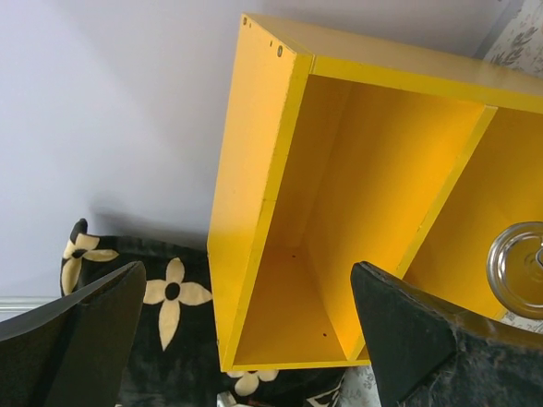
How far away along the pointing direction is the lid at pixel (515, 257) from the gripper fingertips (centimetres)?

10.8 centimetres

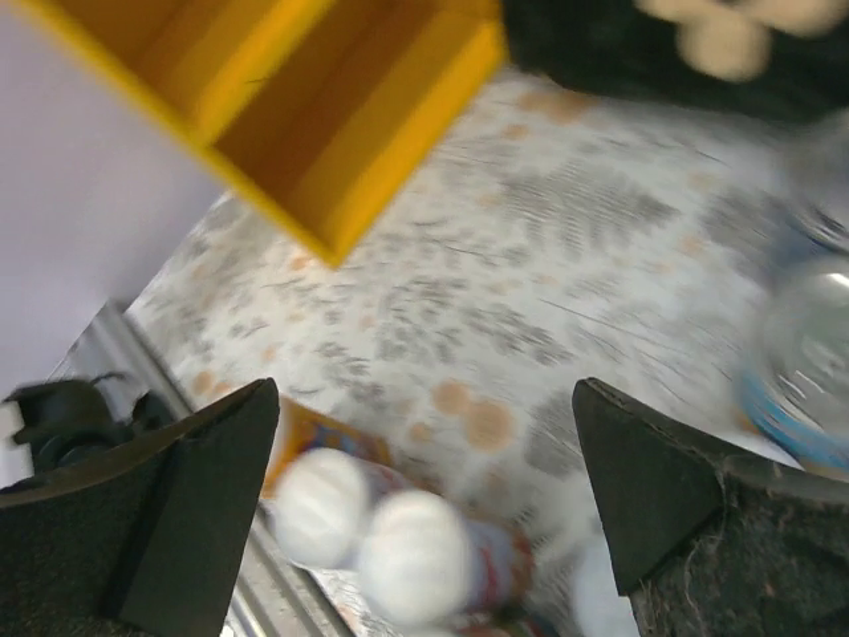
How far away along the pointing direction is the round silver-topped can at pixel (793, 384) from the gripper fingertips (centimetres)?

4.6 centimetres

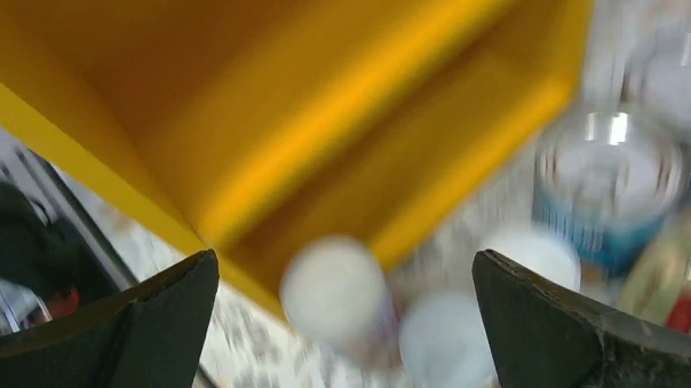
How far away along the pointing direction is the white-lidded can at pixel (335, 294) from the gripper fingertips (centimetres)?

5.1 centimetres

